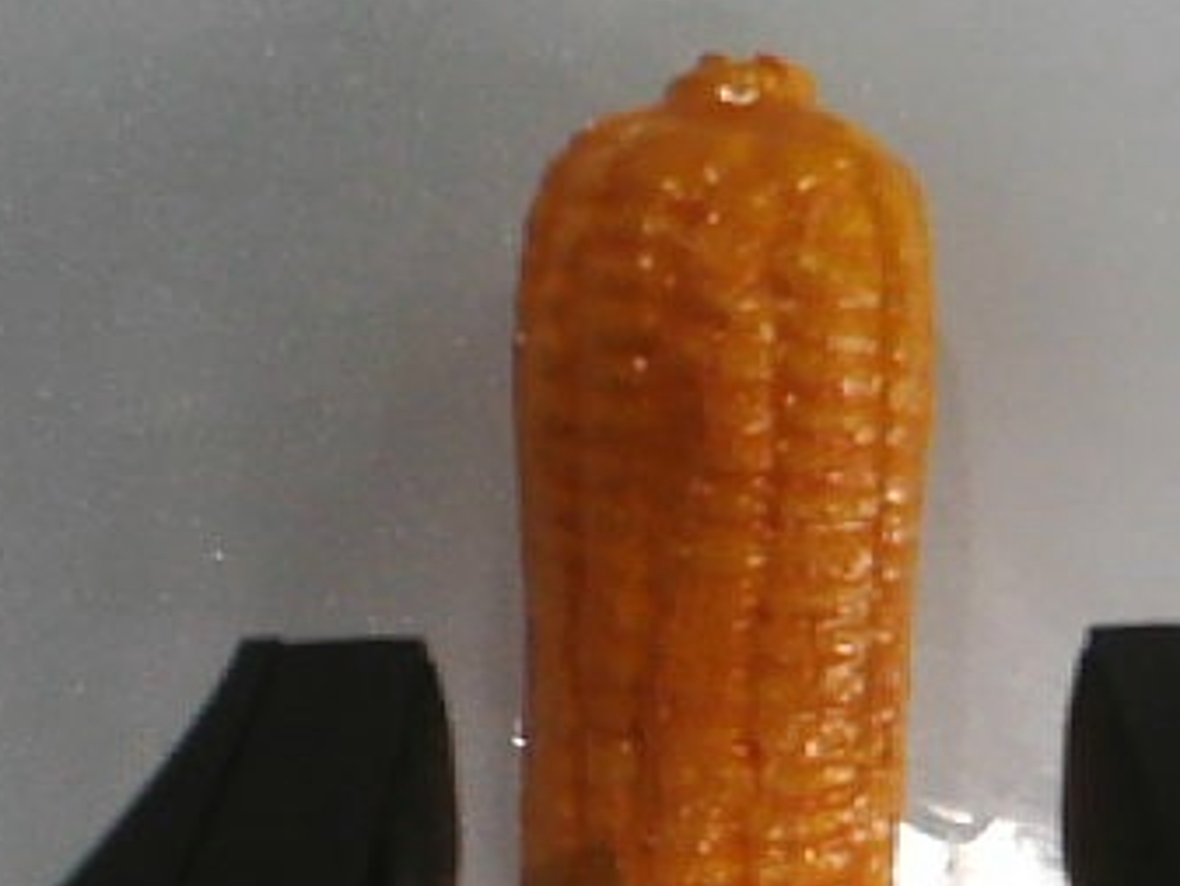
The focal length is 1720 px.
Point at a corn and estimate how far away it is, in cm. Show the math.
Location: (726, 299)
Opposite edges: (530, 616), (908, 616)
Size in pixels = 908 − 530 = 378 px
Physical size ≈ 3.8 cm
Depth = focal length × physical size ÷ size in pixels = 1720 × 3.8 ÷ 378 = 17.3 cm
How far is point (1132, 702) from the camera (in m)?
0.10
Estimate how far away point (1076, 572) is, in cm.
21.2
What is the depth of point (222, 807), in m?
0.09
